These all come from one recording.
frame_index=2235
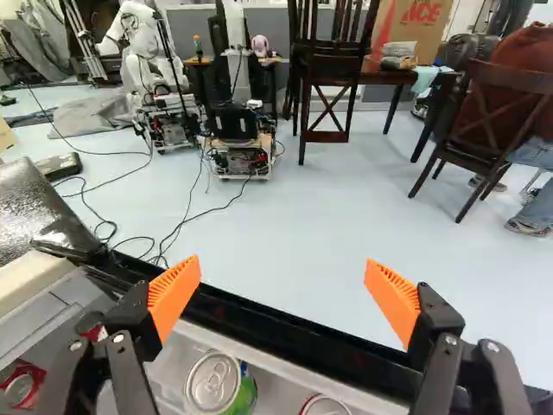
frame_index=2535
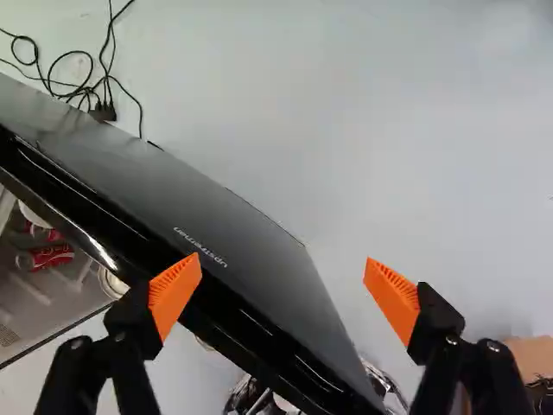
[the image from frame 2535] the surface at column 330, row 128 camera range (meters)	0.9
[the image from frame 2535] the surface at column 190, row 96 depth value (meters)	1.0
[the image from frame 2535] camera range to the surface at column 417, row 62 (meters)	0.9
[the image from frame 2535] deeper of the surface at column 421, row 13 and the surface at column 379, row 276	surface at column 421, row 13
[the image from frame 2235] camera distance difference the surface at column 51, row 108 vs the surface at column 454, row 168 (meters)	1.3
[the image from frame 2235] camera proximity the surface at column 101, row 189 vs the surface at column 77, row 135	surface at column 101, row 189
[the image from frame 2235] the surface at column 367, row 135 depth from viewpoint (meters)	2.5
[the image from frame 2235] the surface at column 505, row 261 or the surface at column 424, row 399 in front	surface at column 424, row 399
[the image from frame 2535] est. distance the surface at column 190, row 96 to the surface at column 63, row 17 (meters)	0.8
